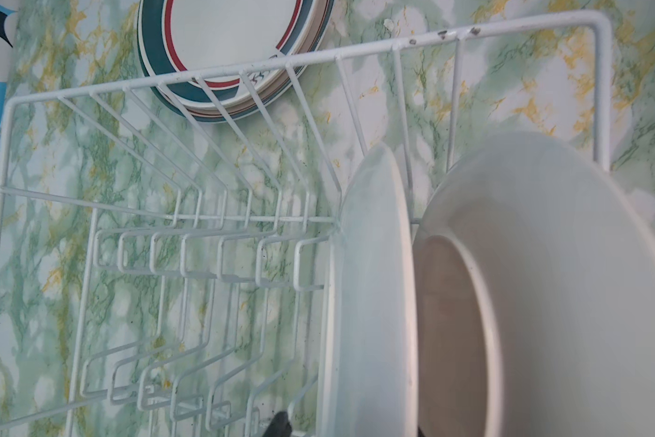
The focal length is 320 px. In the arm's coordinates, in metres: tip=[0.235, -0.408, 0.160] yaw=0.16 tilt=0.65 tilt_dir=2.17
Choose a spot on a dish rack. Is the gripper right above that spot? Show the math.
Dish rack: pixel (240, 217)
Where the gripper would land: (398, 343)
Offset right in the image ≈ -0.136 m
Offset up in the image ≈ 0.097 m
Image right, in the arm's axes = (cos(yaw), sin(yaw)) = (cos(0.16), sin(0.16)) = (0.987, 0.159)
Image up, in the arm's axes = (-sin(yaw), cos(yaw)) = (-0.159, 0.987)
Move = offset right * image right + offset up * image up = -0.136 * (0.987, 0.159) + 0.097 * (-0.159, 0.987) = (-0.150, 0.074) m
Target = tip + move = (0.235, -0.408) + (-0.150, 0.074) = (0.085, -0.334) m
Length of the move = sqrt((-0.150)^2 + 0.074^2) = 0.167 m
Lined up (within 0.02 m)? 0.167 >= 0.02, so no
